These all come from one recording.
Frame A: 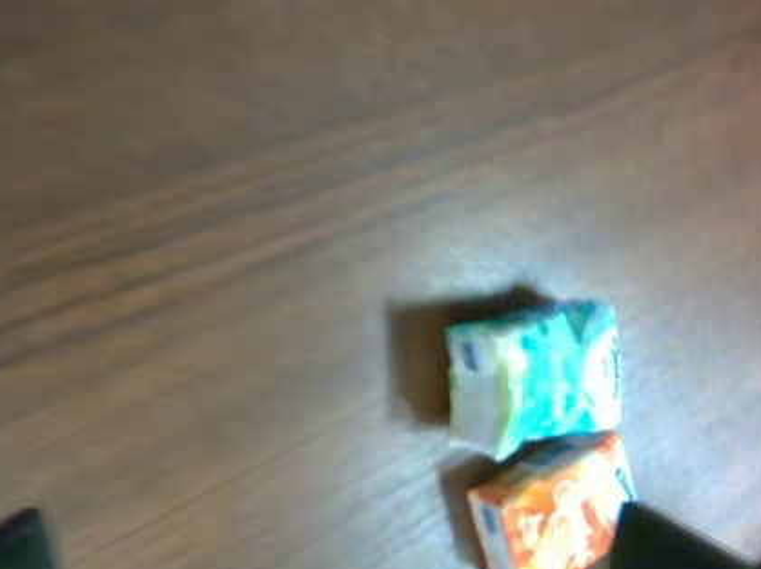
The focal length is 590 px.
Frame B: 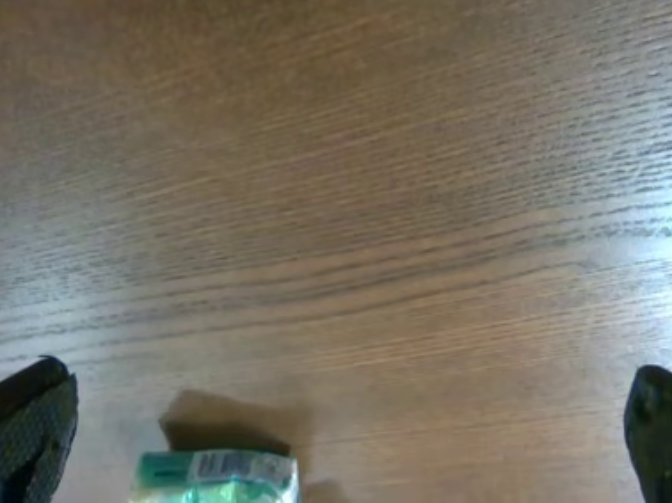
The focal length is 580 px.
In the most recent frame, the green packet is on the left.
